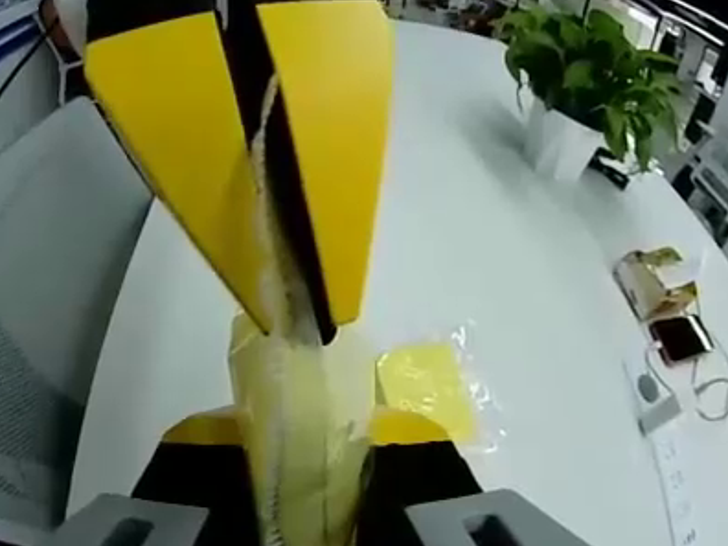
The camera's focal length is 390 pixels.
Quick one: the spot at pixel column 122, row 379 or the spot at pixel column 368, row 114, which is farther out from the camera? The spot at pixel column 122, row 379.
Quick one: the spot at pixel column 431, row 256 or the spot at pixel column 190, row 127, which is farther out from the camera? The spot at pixel column 431, row 256.
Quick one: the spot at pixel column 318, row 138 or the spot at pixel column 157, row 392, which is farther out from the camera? The spot at pixel column 157, row 392.
